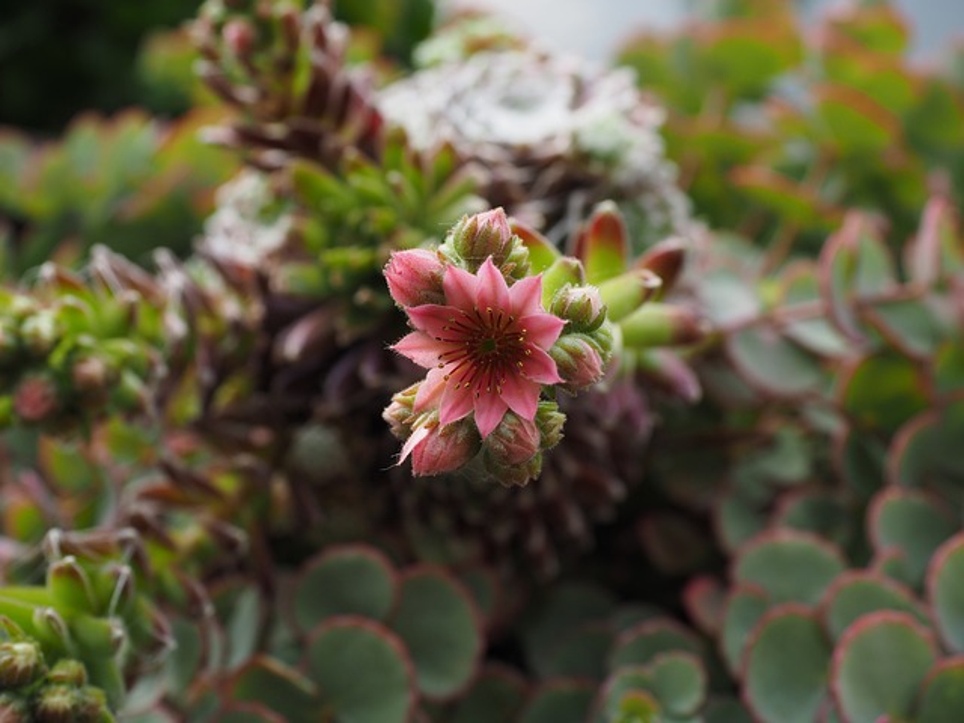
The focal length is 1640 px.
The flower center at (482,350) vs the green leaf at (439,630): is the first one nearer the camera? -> yes
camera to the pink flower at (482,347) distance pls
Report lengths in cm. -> 23.8 centimeters
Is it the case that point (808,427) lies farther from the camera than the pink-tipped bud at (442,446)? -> yes
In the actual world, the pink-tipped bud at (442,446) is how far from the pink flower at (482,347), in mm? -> 16 millimeters
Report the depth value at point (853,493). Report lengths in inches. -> 14.7 inches
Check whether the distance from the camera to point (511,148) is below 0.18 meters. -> no
